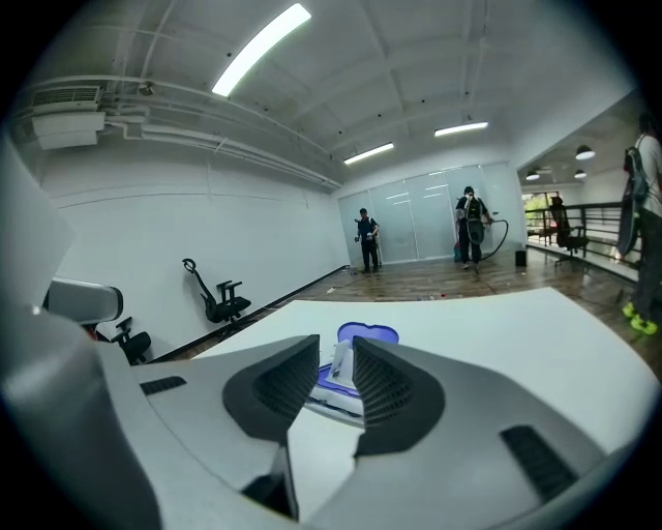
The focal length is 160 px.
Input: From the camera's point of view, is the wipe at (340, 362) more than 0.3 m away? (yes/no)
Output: No
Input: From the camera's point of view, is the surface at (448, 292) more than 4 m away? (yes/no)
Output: No
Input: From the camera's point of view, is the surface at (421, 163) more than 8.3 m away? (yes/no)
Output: No
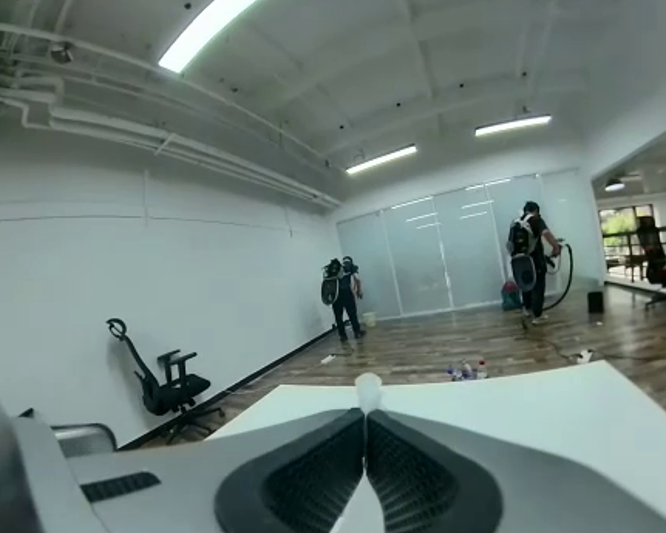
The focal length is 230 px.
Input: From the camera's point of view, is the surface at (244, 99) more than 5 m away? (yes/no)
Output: No
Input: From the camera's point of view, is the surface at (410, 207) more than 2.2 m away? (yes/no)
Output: Yes
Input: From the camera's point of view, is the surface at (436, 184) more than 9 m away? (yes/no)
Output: No
